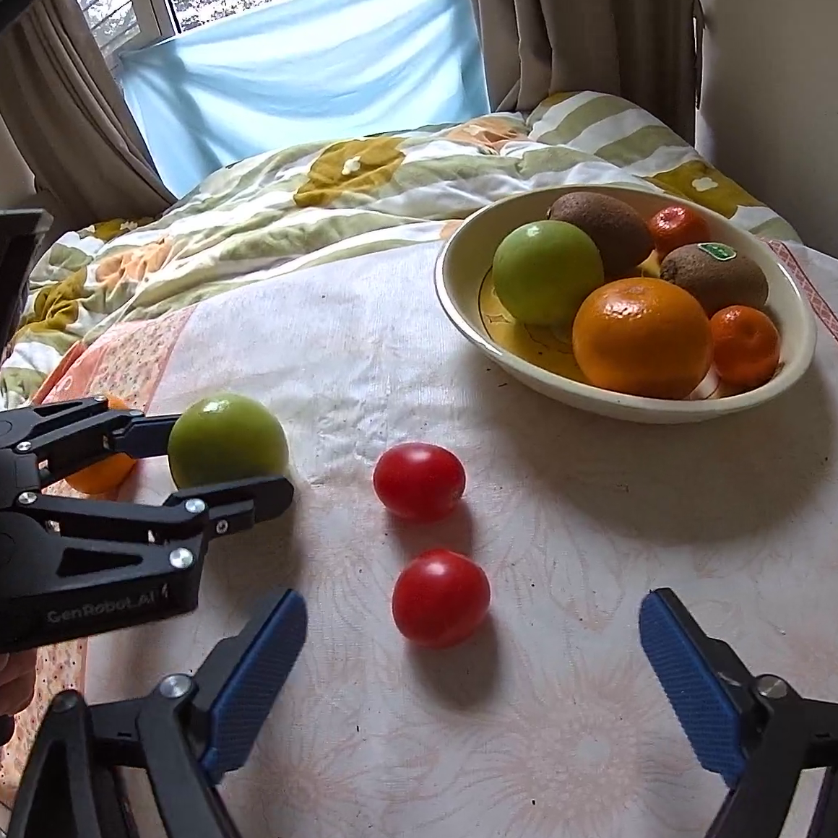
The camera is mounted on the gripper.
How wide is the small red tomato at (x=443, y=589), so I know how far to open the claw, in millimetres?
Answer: Around 30 mm, I'd say.
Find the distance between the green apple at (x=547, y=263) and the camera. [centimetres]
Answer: 17.7 cm from the camera.
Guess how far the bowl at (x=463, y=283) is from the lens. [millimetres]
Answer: The depth is 216 mm.
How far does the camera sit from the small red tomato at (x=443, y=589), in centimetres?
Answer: 13.2 cm, roughly.
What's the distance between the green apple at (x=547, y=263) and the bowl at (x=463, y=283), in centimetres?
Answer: It's about 5.4 cm.
